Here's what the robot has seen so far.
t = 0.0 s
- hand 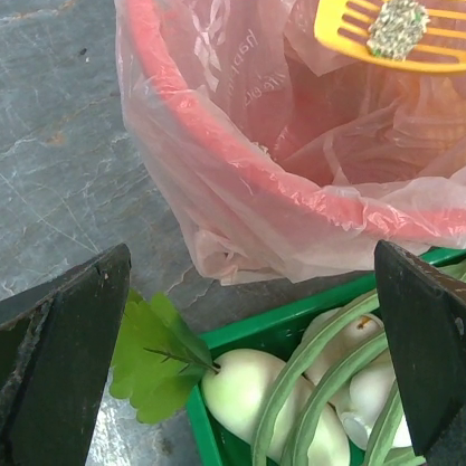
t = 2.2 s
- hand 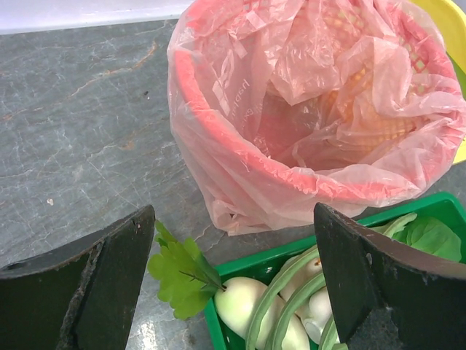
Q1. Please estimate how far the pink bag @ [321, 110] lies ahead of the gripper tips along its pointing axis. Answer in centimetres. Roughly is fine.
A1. 21

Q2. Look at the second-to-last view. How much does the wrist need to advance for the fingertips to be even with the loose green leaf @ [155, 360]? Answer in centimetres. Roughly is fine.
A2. 1

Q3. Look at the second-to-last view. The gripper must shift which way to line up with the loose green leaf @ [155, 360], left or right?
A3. left

